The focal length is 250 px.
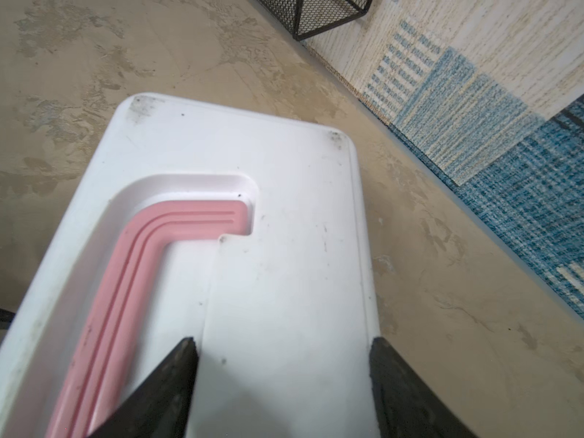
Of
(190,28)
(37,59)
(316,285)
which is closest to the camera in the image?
(316,285)

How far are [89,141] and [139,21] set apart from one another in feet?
0.729

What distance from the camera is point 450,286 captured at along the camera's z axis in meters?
0.276

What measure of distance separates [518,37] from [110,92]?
1.476ft

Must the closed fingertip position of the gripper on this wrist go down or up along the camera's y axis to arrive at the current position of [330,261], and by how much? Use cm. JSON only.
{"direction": "up", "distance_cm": 3.1}

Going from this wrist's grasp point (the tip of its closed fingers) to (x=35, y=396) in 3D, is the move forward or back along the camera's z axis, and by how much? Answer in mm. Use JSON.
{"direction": "back", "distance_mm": 17}

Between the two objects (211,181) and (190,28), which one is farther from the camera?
(190,28)

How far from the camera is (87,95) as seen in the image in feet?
0.912

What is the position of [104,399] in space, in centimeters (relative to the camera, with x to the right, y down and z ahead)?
(-6.3, 5.6, 8.1)

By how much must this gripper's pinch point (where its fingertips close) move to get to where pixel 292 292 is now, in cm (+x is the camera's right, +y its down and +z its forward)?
(0.5, -2.0, 1.2)

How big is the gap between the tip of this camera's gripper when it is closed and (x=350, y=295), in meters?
0.039

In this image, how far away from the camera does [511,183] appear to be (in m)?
0.316

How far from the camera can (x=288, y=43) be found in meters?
0.412

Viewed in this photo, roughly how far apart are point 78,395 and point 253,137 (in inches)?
4.94

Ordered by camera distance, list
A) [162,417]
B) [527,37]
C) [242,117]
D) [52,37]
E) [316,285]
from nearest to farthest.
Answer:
[162,417], [316,285], [242,117], [527,37], [52,37]

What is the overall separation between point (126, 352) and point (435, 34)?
1.340ft

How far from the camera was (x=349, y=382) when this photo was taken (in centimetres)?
9.6

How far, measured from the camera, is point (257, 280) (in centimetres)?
10.5

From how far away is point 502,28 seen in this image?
26.3 centimetres

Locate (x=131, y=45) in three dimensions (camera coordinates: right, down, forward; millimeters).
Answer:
(-222, -224, 328)

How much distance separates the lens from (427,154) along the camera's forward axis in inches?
14.69

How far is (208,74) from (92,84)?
140 millimetres

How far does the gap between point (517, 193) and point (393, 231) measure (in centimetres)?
16.9

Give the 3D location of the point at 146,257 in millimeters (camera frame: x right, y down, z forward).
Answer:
(-62, 15, 104)

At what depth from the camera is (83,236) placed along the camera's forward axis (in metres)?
0.097

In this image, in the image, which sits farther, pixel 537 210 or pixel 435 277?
pixel 537 210

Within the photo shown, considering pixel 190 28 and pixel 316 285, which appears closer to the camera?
pixel 316 285
